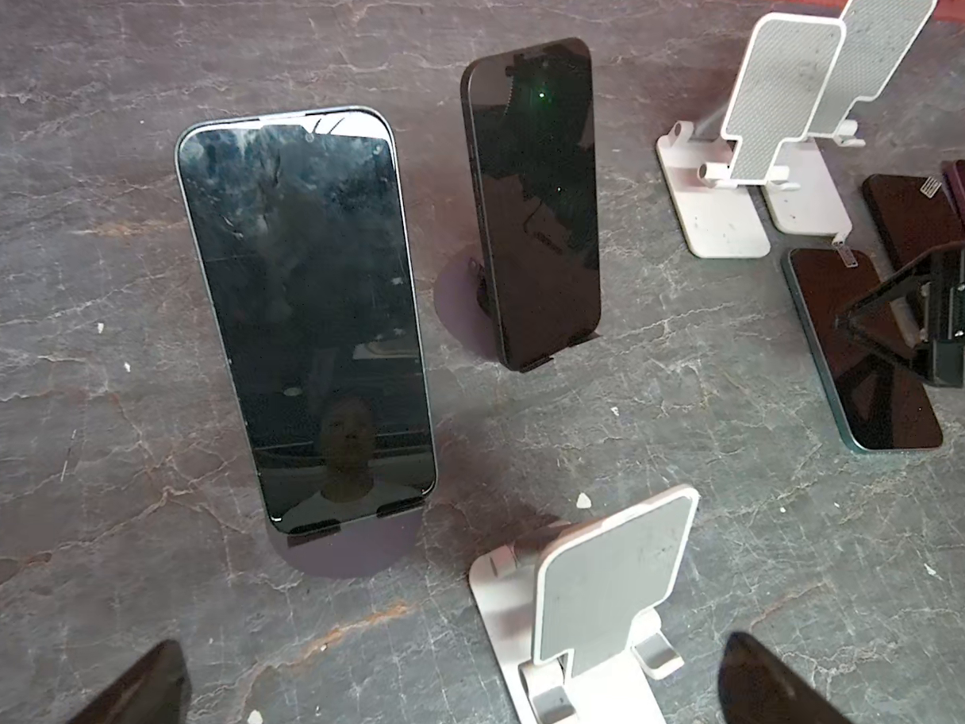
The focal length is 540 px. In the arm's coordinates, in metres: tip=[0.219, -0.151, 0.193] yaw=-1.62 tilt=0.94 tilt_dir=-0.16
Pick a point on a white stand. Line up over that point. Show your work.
White stand: pixel (605, 589)
Going straight down, the gripper lands at: (388, 659)
Offset right in the image ≈ 0.072 m
Offset up in the image ≈ 0.022 m
Image right, in the arm's axes = (cos(yaw), sin(yaw)) = (cos(-1.62), sin(-1.62)) = (-0.049, -0.999)
Image up, in the arm's axes = (-sin(yaw), cos(yaw)) = (0.999, -0.049)
Move = offset right × image right + offset up × image up = 0.072 × (-0.049, -0.999) + 0.022 × (0.999, -0.049) = (0.018, -0.073) m
Target = tip + move = (0.219, -0.151) + (0.018, -0.073) = (0.237, -0.224) m
Distance to move = √(0.018² + (-0.073)²) = 0.075 m
Lined up to begin with (within 0.02 m)? 0.075 ≥ 0.02, so no
